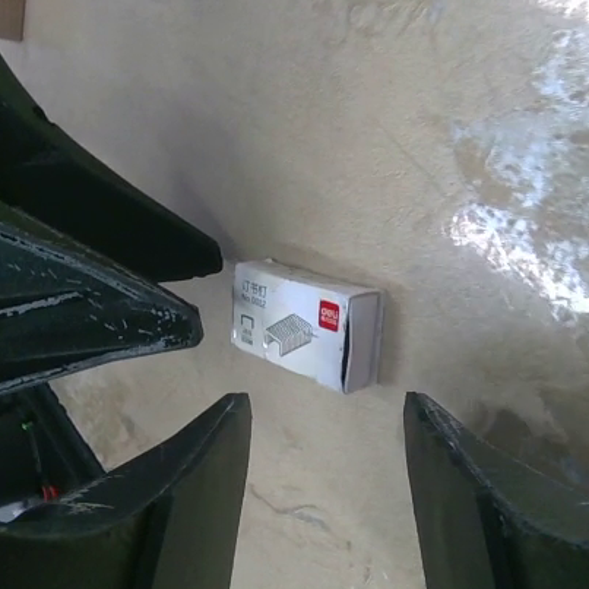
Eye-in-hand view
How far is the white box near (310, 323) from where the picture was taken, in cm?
18
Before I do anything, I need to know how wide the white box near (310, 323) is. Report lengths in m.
0.03
